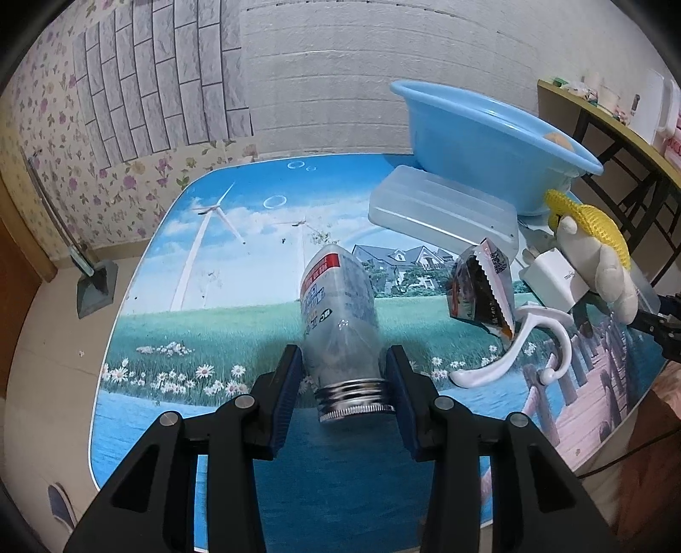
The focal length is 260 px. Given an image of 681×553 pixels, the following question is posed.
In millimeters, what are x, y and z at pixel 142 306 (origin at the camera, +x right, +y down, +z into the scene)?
(-145, 16, 149)

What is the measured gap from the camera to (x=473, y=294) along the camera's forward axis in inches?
5.09

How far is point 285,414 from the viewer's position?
0.270 ft

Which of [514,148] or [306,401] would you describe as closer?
[306,401]

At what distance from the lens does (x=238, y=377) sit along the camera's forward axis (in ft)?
0.399

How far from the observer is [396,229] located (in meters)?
0.192

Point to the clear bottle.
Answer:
[339, 319]

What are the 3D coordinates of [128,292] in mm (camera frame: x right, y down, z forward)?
(-169, 6, 156)

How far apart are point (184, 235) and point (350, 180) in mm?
167

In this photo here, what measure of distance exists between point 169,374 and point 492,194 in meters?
0.282

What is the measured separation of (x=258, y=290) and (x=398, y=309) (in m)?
0.086

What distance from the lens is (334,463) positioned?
0.096 metres

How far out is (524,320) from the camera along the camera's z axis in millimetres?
127

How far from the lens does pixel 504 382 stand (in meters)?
0.116

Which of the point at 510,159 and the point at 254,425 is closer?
the point at 254,425

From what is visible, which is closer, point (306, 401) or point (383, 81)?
point (306, 401)

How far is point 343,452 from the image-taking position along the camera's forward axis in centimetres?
9.9

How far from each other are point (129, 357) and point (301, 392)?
0.118 metres
